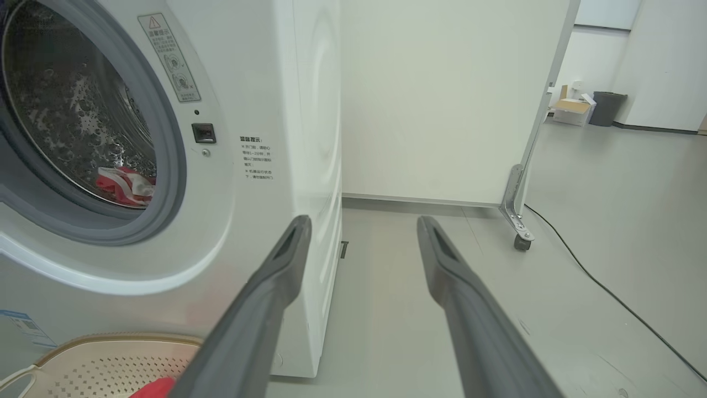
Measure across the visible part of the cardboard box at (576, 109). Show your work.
Actual size ≈ 30.9 cm
Opposite edges: (557, 101), (590, 115)
Size in pixels = sqrt((590 - 557)^2 + (115 - 101)^2) = 36 px
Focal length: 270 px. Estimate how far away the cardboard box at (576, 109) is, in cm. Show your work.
Depth = focal length * actual size / size in pixels = 270 * 30.9 / 36 = 231.8 cm
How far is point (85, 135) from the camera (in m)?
0.499
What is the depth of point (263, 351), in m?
0.062
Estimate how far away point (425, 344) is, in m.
0.549
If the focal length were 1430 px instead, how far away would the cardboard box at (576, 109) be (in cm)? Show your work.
Depth = focal length * actual size / size in pixels = 1430 * 30.9 / 36 = 1227.4 cm
